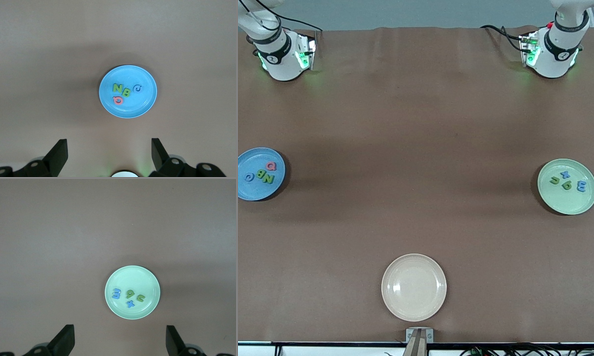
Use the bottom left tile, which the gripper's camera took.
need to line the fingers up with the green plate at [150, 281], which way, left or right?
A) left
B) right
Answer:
B)
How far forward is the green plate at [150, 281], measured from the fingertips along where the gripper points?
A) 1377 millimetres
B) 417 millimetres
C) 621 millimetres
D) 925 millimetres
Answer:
B)
